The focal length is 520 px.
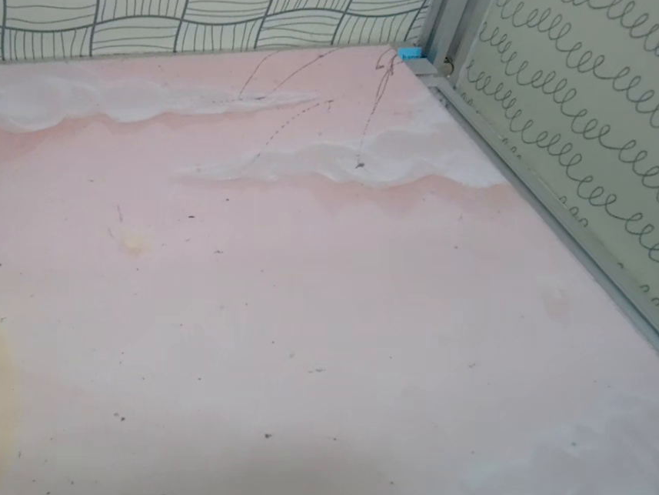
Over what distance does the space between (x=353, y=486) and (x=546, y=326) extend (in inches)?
4.86

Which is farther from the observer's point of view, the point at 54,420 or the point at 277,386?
the point at 277,386

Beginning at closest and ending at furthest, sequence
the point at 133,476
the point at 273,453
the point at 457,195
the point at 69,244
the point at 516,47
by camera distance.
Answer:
1. the point at 133,476
2. the point at 273,453
3. the point at 69,244
4. the point at 457,195
5. the point at 516,47

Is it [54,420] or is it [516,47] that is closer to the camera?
[54,420]

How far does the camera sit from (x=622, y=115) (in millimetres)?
383

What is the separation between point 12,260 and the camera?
21.5 centimetres

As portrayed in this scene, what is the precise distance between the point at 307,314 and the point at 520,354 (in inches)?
3.54

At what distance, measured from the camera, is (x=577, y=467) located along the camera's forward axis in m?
0.220

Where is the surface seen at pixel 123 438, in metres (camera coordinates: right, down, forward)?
(-0.075, 0.065, 0.174)

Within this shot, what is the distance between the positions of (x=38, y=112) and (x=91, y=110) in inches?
1.35

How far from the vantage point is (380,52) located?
43.7 cm

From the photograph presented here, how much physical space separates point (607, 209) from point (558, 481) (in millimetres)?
226

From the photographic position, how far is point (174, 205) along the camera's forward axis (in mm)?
267

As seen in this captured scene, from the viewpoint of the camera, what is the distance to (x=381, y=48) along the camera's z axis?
443 millimetres

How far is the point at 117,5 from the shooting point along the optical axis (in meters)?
0.373

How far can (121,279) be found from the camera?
0.735 ft

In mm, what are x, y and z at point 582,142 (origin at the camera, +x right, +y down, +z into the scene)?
(154, -62, 409)

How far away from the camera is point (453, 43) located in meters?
0.493

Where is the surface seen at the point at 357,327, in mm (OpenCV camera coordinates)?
(10, 33, 240)

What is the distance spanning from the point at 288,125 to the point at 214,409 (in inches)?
7.82

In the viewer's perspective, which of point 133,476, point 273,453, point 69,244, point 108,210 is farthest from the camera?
point 108,210

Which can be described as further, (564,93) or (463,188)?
(564,93)

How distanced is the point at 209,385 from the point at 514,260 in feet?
0.557
